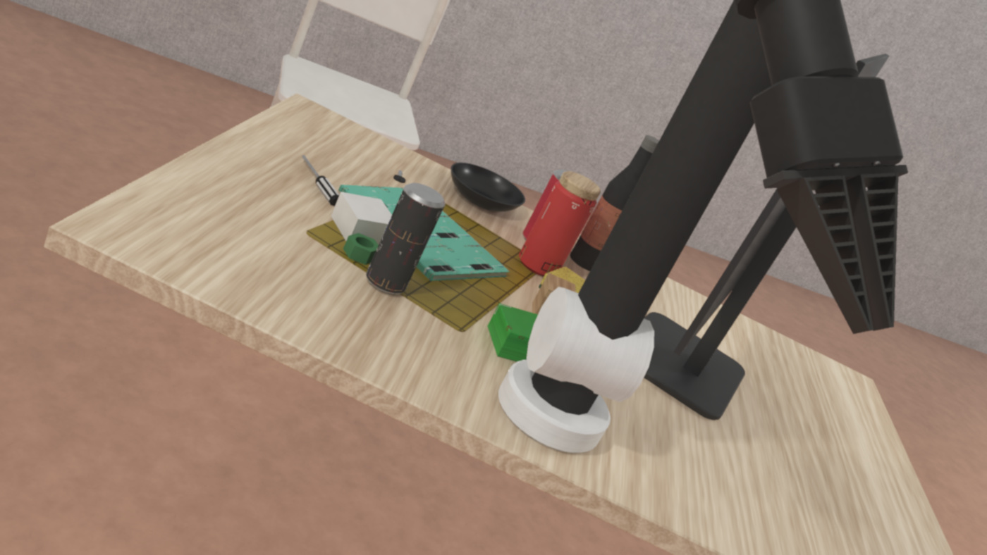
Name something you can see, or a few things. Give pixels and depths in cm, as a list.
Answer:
- screwdriver (323, 185): 129.4 cm
- block (361, 215): 119.9 cm

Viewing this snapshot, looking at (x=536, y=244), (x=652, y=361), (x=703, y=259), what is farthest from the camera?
(x=703, y=259)

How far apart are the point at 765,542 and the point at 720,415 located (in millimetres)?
231

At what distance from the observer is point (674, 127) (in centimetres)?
90.9

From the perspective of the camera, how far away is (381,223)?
1.208 meters

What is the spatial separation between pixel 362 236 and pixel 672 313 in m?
0.562

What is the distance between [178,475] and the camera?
1878mm

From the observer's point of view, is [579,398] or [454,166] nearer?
[579,398]

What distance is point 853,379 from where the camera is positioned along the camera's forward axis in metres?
1.593

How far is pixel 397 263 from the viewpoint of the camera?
3.644 feet

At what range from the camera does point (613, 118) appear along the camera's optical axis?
4256 mm

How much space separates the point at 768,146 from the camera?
0.580 metres

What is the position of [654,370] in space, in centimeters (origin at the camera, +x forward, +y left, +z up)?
(125.7, -21.9, -12.7)

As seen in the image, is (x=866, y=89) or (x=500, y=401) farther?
(x=500, y=401)

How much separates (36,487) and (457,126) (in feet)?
9.048

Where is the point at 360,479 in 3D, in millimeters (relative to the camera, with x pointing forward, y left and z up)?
(2105, 303, -462)

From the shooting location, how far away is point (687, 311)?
5.010ft

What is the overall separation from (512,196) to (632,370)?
65.4 centimetres
